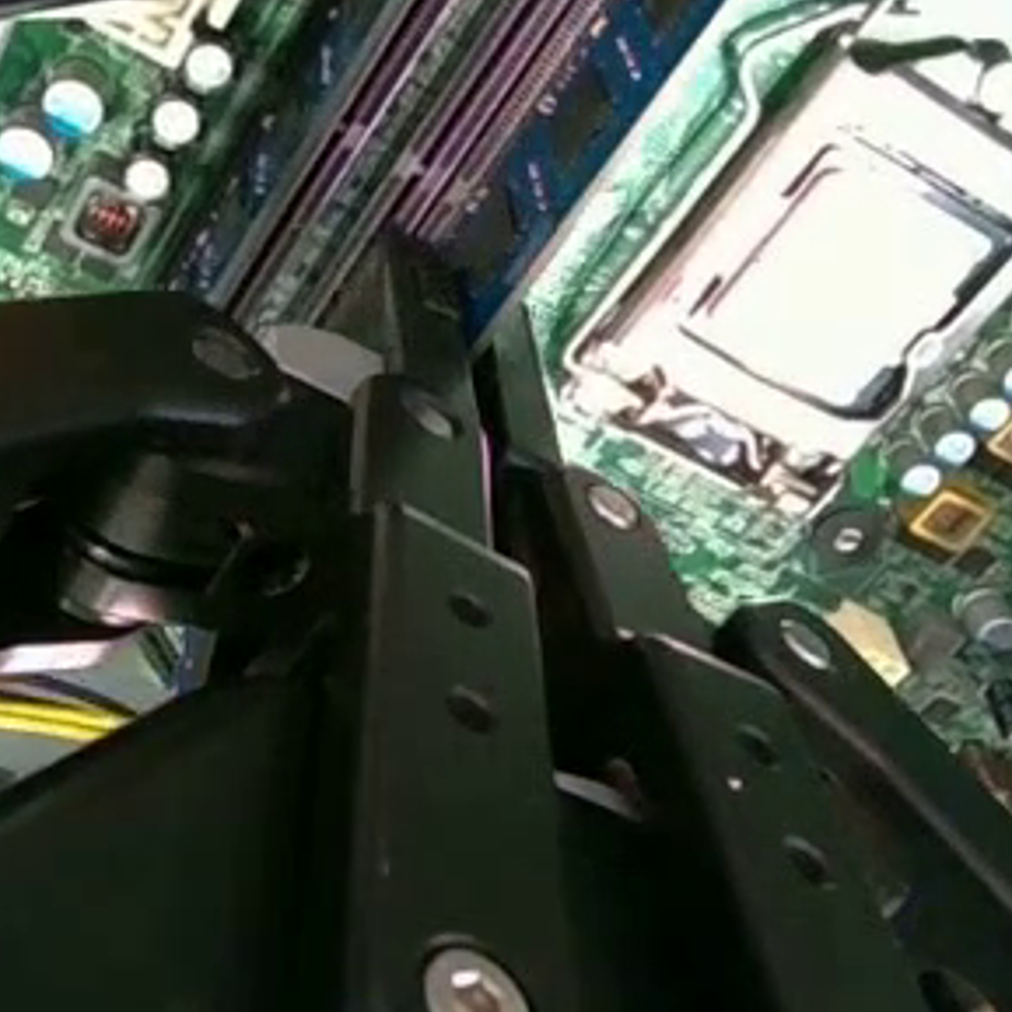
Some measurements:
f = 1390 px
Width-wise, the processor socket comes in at 0.065 m.
